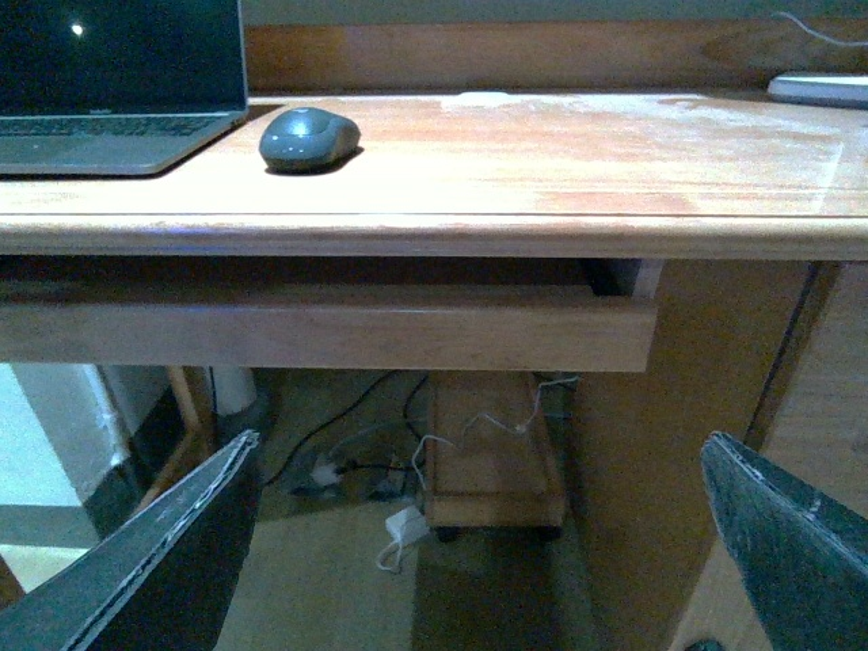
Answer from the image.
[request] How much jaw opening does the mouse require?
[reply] 4.8 cm
